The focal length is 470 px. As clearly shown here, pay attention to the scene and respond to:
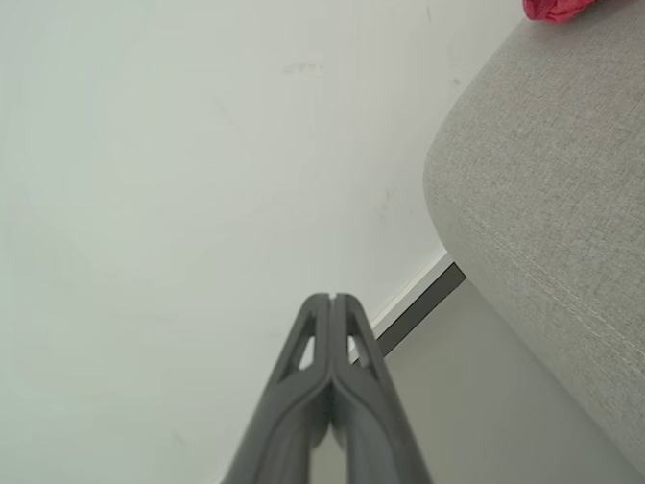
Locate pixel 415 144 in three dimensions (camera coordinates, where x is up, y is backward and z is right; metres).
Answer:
(0.142, -0.688, 0.134)

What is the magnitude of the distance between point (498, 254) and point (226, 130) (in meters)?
0.444

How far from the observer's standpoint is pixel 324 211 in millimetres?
706

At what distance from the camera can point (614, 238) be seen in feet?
0.720

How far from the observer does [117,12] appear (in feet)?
1.882

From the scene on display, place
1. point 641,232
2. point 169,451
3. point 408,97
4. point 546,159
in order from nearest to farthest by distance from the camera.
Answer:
point 641,232 → point 546,159 → point 408,97 → point 169,451

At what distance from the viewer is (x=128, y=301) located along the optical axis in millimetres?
713

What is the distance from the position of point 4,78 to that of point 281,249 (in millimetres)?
410

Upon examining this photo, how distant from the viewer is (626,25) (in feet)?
0.897

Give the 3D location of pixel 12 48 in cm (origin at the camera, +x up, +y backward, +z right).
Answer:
(23.0, -57.0, -36.9)

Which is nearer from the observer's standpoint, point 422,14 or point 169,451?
point 422,14

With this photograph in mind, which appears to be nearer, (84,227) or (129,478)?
(84,227)

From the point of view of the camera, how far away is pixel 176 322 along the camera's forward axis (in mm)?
739

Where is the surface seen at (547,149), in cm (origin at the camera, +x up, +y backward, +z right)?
(5.8, -28.7, 13.9)

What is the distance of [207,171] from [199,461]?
554mm

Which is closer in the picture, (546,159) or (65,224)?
(546,159)

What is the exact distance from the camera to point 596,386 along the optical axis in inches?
8.91

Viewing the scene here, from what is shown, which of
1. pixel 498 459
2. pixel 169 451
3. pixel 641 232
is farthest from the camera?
pixel 169 451

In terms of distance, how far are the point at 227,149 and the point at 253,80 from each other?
97 millimetres

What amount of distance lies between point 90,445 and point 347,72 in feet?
2.479

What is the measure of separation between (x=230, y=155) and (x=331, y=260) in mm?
221

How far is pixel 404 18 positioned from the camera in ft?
2.040

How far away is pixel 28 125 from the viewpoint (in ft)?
1.982
